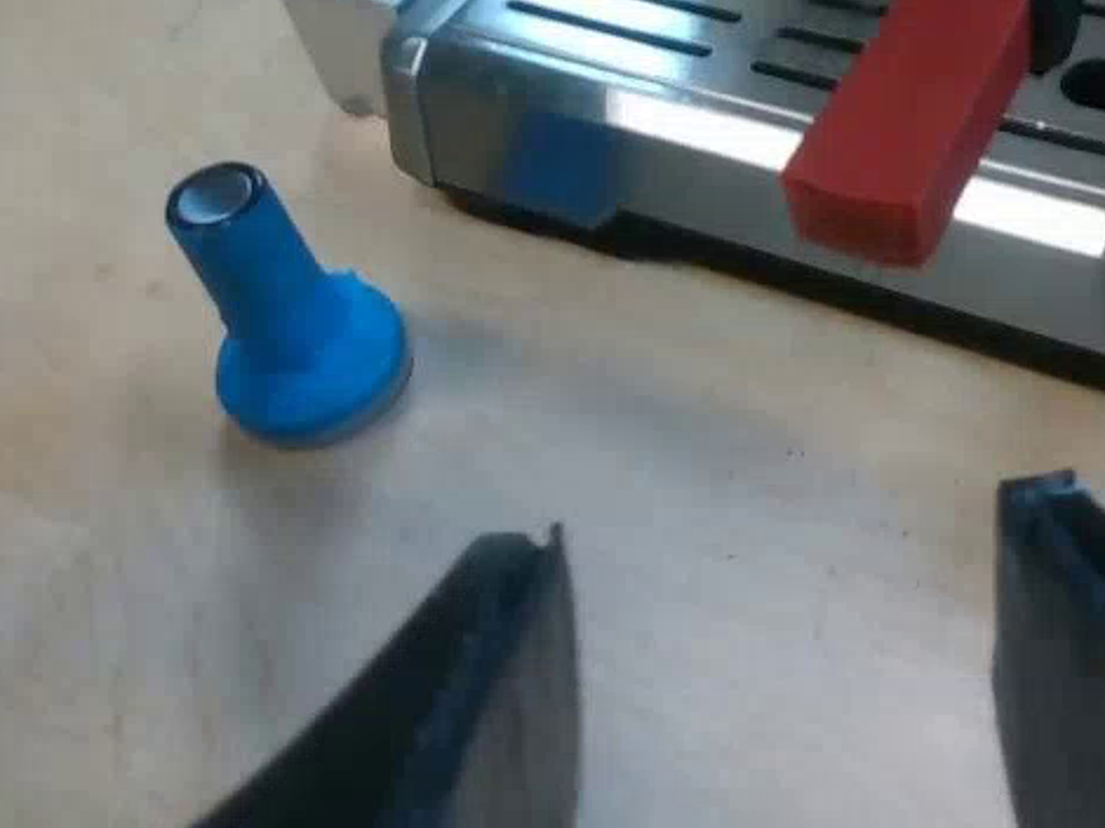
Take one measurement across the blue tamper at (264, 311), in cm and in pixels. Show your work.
Real span ≈ 7.4 cm
Edges: (165, 212), (373, 420)
Span in pixels = √((373 - 165)² + (420 - 212)²) = 294 px
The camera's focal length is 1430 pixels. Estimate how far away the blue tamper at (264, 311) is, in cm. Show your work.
Depth = focal length × real span / span in pixels = 1430 × 7.4 / 294 = 36.0 cm
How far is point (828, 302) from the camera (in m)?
0.383
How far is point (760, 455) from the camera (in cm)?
35.3
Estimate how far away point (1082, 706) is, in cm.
10.1
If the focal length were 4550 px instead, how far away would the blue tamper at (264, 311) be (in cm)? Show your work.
Depth = focal length × real span / span in pixels = 4550 × 7.4 / 294 = 114.5 cm
